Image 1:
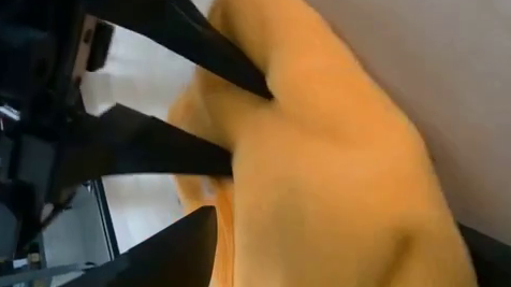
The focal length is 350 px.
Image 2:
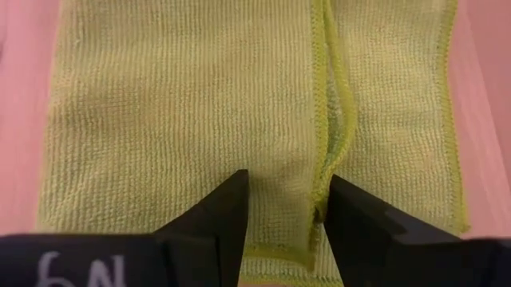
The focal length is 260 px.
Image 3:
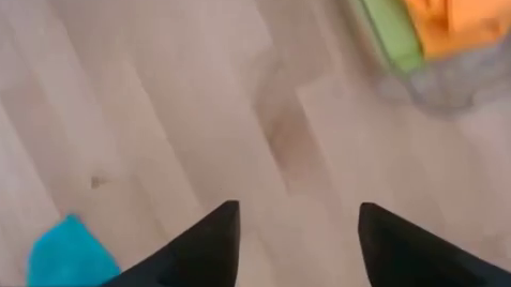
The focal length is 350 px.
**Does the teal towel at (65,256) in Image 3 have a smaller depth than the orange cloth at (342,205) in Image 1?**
nope

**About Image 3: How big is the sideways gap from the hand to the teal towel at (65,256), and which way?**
0.231 m left

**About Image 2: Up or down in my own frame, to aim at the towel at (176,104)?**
up

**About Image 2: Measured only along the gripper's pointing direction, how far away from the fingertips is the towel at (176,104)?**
0.023 m

